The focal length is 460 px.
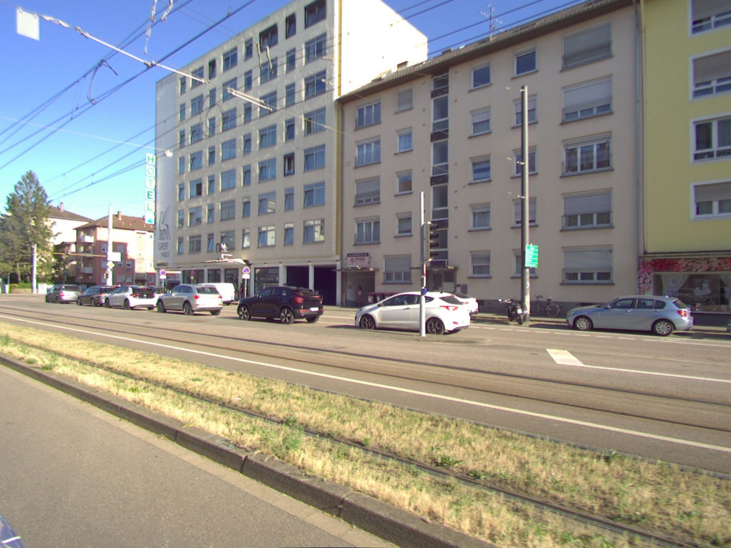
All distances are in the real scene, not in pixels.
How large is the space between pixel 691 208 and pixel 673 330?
6859 millimetres

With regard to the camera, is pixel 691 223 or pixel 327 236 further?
pixel 327 236

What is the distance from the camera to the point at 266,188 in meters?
38.7

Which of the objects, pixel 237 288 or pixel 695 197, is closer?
pixel 695 197

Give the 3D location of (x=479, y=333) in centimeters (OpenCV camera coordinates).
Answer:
(434, 221, 1787)

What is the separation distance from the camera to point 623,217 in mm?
22807

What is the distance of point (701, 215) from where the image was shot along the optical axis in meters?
21.1

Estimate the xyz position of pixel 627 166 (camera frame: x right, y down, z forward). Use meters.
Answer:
(12.53, -5.01, 22.76)

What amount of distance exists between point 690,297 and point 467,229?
12.0 m

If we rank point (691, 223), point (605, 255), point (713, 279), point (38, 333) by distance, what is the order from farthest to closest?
point (713, 279) → point (605, 255) → point (691, 223) → point (38, 333)

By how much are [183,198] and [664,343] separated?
44.1 metres

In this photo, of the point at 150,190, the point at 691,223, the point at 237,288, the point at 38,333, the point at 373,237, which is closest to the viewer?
the point at 38,333

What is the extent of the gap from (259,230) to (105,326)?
2254 cm

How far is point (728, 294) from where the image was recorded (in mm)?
25030

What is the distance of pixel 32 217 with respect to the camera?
233 feet

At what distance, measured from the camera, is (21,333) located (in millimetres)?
13820

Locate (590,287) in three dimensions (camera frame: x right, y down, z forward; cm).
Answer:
(1120, 69, 2362)

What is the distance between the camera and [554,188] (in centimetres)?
2478

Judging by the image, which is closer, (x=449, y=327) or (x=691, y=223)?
(x=449, y=327)

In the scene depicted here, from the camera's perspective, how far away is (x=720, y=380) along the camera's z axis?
8.01m

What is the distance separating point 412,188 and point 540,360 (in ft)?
79.0

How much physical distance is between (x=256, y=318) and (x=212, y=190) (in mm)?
28475

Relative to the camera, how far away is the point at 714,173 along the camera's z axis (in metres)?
20.8
